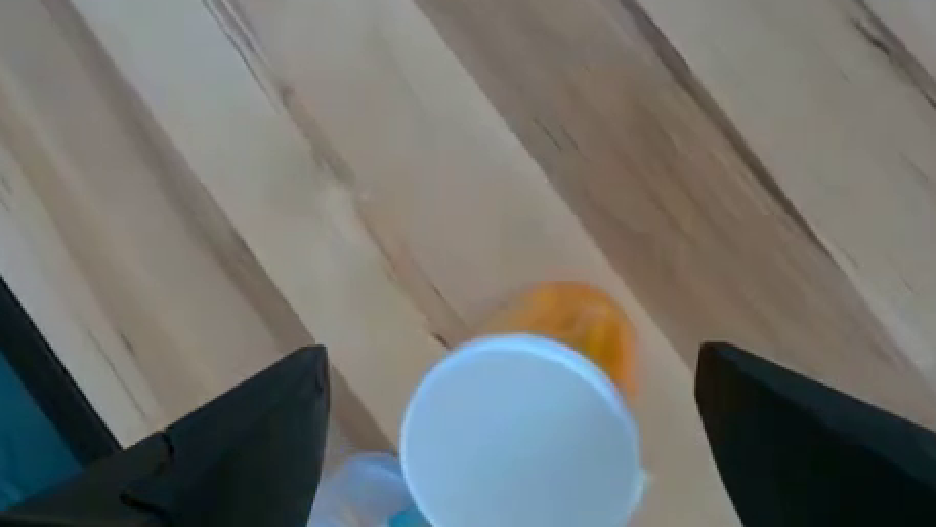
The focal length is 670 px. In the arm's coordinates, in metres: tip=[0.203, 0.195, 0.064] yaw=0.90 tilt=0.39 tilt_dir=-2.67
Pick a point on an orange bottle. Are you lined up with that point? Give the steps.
Orange bottle: at (539, 425)
Spot straight below the gripper: (538, 352)
Offset right in the image ≈ 0.001 m
Offset up in the image ≈ -0.014 m
Image right, in the arm's axes = (cos(yaw), sin(yaw)) = (cos(0.90), sin(0.90)) = (0.622, 0.783)
Image up, in the arm's axes = (-sin(yaw), cos(yaw)) = (-0.783, 0.622)
Move = offset right · image right + offset up · image up = 0.001 · (0.622, 0.783) + (-0.014) · (-0.783, 0.622) = (0.012, -0.008) m
Goal = tip + move = (0.203, 0.195) + (0.012, -0.008) = (0.215, 0.187) m
Length of the move = √(0.012² + (-0.008)²) = 0.014 m
Lined up (within 0.02 m)? 0.014 < 0.02, so yes
